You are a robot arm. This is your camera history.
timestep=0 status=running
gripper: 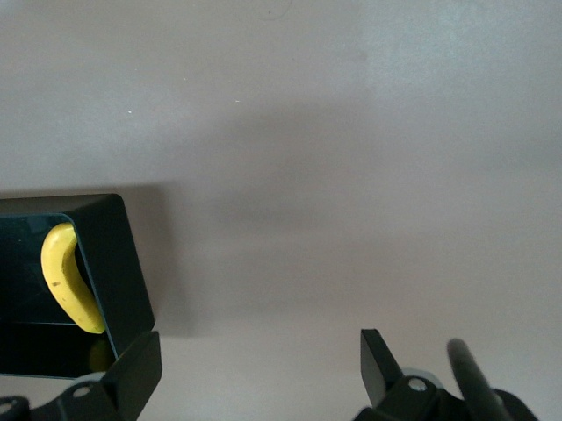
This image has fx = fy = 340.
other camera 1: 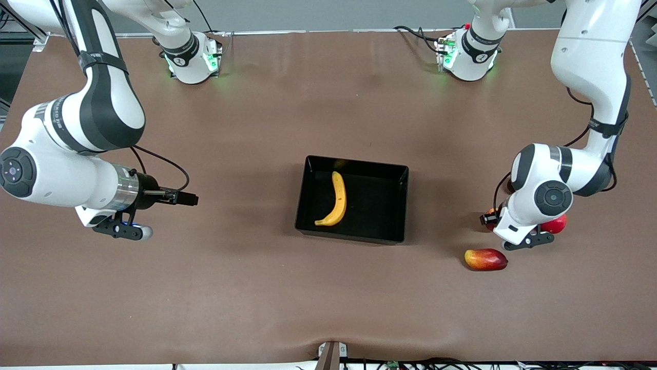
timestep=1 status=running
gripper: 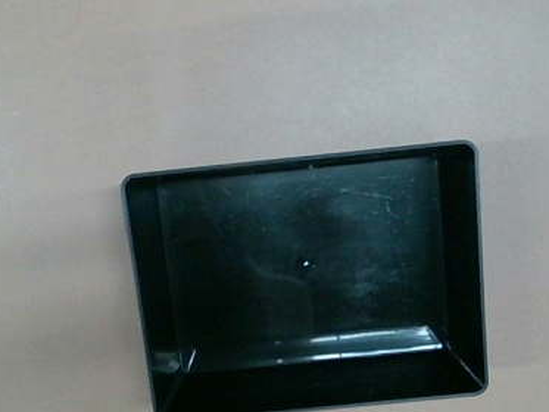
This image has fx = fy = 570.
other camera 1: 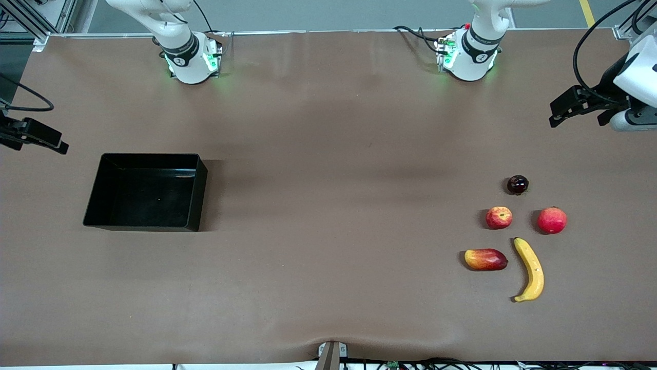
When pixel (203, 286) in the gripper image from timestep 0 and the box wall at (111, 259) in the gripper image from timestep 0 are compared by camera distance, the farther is pixel (203, 286) in the gripper image from timestep 0.
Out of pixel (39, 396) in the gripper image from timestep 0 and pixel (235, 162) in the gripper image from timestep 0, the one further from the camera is pixel (39, 396) in the gripper image from timestep 0.
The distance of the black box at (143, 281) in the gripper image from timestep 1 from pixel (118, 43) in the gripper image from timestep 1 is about 9.8 inches.
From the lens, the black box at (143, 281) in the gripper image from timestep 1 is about 21.4 inches away.
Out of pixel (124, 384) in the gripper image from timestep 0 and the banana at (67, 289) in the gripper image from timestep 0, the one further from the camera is the banana at (67, 289) in the gripper image from timestep 0.
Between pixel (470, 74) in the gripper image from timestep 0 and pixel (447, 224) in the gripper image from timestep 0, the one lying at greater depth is pixel (447, 224) in the gripper image from timestep 0.
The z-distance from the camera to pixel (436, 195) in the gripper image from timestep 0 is 15.4 inches.
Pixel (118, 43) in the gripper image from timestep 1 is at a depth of 23.5 inches.
